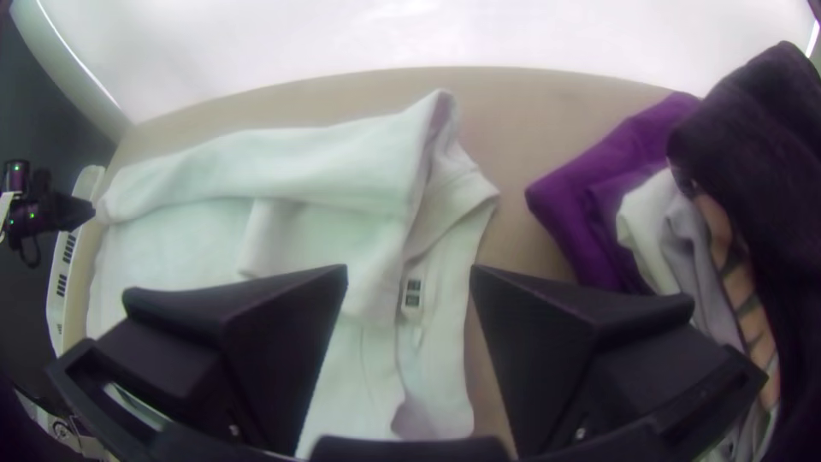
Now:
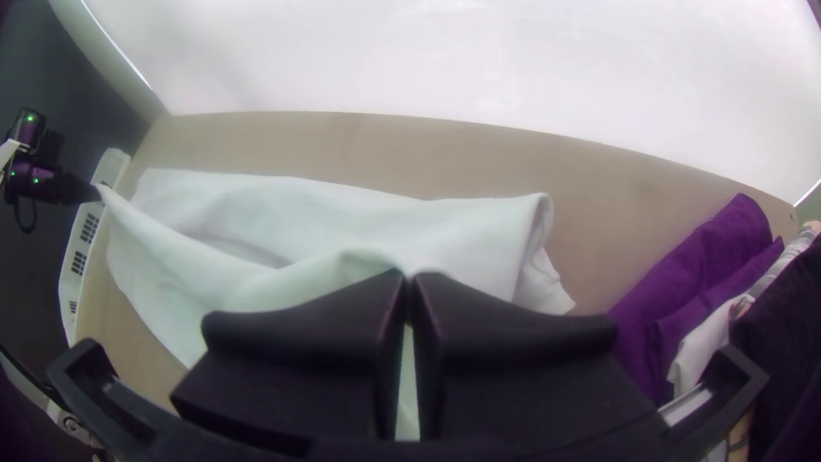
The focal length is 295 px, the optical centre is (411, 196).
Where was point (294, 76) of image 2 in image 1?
[246, 63]
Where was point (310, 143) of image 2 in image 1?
[256, 105]
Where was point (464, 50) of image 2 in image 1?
[391, 15]
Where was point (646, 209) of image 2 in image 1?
[569, 112]
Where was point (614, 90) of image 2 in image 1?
[535, 31]
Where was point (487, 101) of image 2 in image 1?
[418, 59]
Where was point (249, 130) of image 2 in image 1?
[205, 108]
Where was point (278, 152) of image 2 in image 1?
[230, 118]
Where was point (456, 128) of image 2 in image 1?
[380, 71]
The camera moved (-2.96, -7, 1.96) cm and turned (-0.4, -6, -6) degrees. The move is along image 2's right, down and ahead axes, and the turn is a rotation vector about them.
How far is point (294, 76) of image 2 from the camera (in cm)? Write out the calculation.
In image 1: (246, 63)
Lens distortion: too large to triangulate
Estimated depth: about 44.5 cm
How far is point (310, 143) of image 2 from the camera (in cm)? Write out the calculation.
In image 1: (256, 105)
Lens distortion: too large to triangulate
Estimated depth: about 30.0 cm
